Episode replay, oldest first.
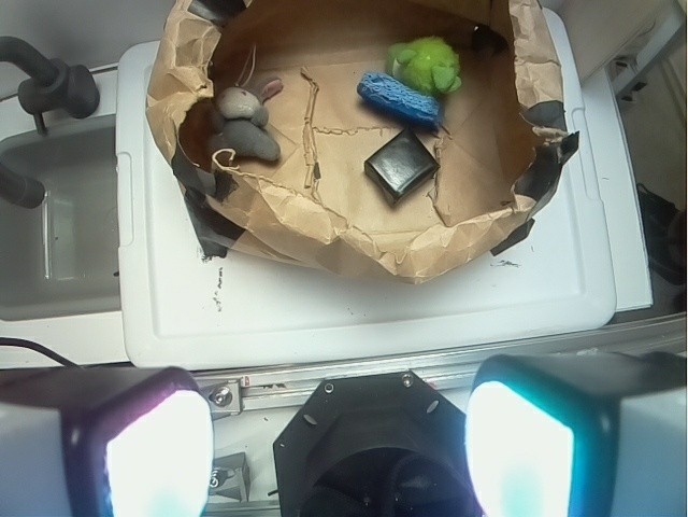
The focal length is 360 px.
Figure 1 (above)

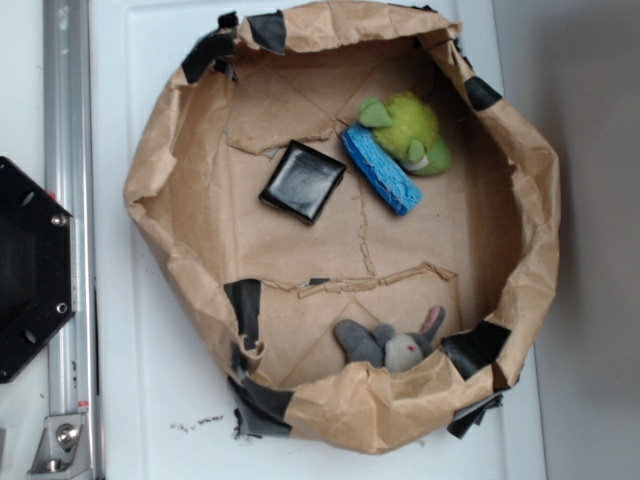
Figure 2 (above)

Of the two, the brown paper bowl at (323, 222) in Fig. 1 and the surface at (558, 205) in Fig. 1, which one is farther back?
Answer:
the surface at (558, 205) in Fig. 1
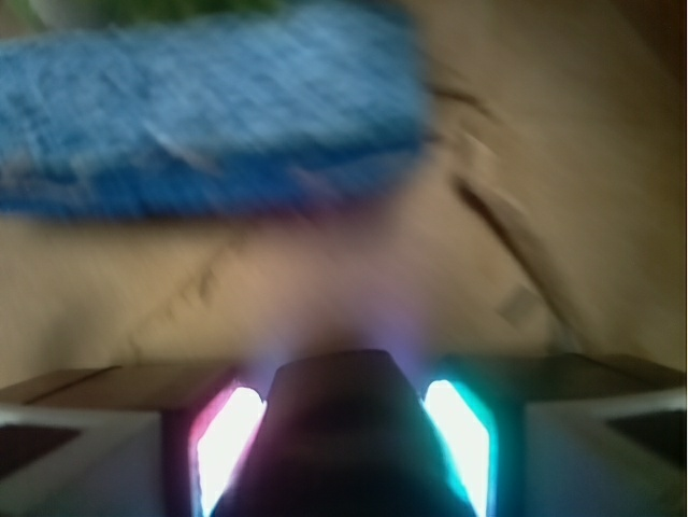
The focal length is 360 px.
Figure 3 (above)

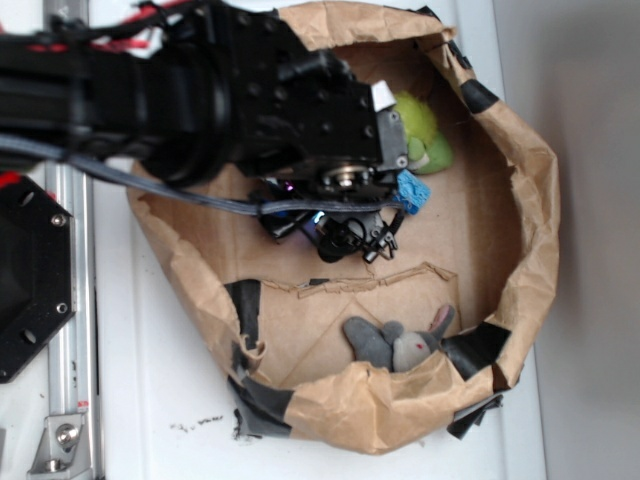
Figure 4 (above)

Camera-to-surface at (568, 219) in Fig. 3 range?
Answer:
2.7 in
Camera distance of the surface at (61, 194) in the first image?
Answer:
12.7 in
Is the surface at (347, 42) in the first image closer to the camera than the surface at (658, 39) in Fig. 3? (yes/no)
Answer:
no
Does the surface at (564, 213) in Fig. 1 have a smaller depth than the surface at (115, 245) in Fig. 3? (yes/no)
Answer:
no
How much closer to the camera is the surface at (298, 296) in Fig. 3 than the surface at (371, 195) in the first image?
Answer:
8.9 in
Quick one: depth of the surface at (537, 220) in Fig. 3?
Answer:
2.7 in
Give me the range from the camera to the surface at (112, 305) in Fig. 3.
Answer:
2.6 in
